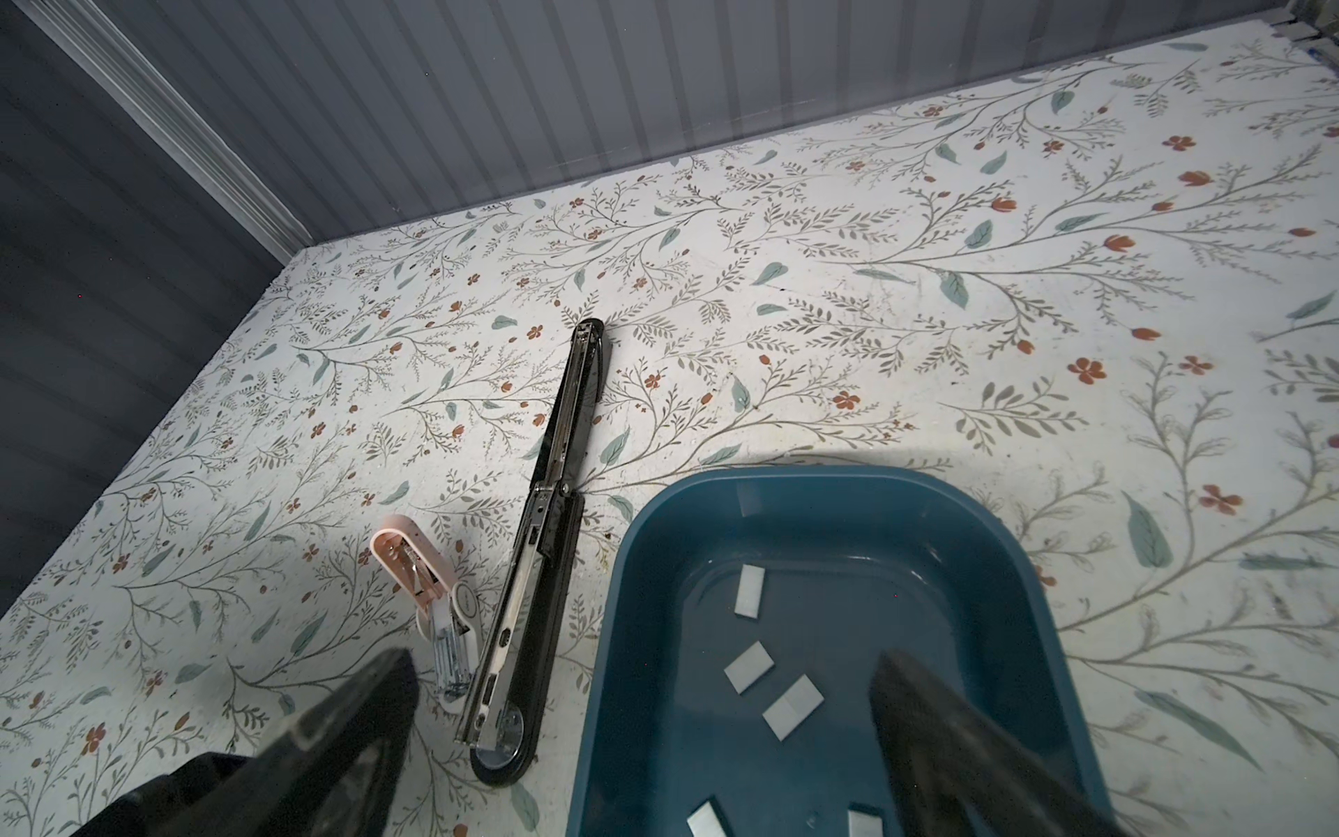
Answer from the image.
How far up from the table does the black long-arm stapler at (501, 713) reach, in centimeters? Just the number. 3.1
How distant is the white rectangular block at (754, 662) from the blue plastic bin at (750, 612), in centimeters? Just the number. 2.2
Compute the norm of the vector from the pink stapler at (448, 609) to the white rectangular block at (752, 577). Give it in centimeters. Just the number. 18.5
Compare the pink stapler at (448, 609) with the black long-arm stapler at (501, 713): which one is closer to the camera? black long-arm stapler
